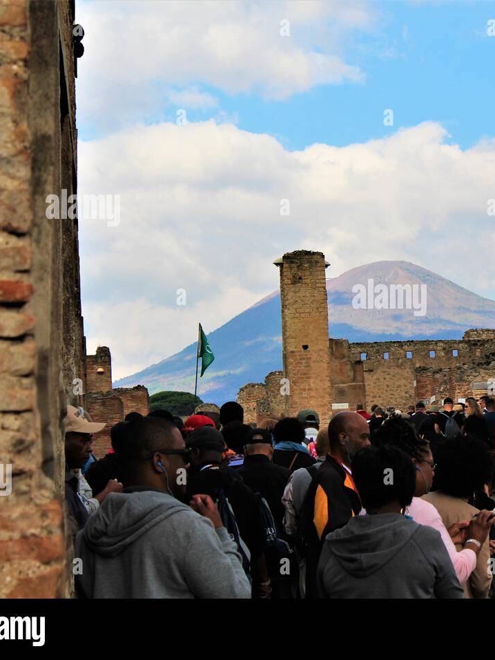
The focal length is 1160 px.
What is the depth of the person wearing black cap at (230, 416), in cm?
965.6
